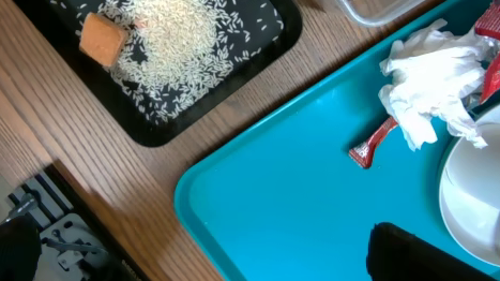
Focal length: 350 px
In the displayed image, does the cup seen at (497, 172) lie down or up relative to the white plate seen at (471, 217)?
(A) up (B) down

A

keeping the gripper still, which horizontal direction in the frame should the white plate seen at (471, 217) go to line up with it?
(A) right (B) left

B

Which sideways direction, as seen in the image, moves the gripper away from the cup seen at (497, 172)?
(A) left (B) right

A

